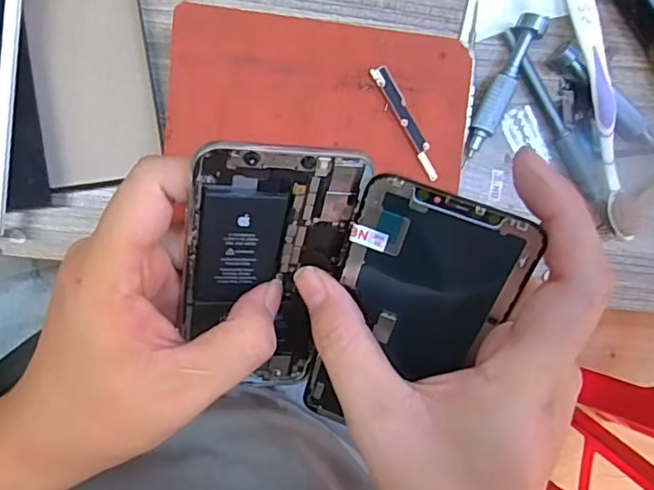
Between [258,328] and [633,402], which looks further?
[633,402]

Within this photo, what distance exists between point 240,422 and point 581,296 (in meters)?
0.27

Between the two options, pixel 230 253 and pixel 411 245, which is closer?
pixel 230 253

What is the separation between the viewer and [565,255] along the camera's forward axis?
0.20 metres

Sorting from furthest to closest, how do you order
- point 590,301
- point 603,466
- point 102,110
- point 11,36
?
1. point 603,466
2. point 102,110
3. point 11,36
4. point 590,301

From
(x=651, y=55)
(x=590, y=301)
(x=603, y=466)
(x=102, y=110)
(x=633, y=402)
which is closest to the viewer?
(x=590, y=301)

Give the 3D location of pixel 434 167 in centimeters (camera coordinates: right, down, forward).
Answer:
(5.8, -4.2, 31.3)

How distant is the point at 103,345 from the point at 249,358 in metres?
0.06

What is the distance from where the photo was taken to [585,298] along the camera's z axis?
193 mm

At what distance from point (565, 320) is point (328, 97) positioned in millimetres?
171

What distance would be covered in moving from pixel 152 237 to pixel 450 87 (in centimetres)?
18.9

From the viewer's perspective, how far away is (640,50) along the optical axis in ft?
1.23

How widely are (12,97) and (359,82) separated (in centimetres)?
18.3

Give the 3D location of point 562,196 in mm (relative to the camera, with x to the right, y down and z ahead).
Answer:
(81, -17, 199)

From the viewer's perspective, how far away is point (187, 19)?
11.26 inches

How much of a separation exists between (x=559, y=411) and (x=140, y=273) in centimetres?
15.9

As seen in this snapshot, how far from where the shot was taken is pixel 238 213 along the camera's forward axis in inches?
8.61

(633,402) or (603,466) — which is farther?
(603,466)

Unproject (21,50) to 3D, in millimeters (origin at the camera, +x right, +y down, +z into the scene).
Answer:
(-161, -103, 289)

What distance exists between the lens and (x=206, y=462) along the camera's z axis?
1.112 feet

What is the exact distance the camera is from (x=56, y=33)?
0.31 m

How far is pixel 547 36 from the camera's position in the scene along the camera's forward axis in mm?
367

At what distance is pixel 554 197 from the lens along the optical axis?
0.20 meters
